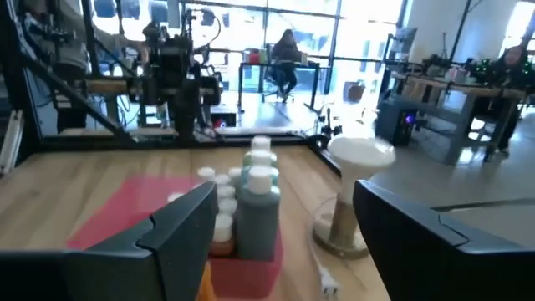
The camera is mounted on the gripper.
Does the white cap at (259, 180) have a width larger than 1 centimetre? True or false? True
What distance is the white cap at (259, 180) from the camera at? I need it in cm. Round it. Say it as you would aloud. Twenty-nine centimetres
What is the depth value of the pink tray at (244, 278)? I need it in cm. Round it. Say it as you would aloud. Thirty-two centimetres
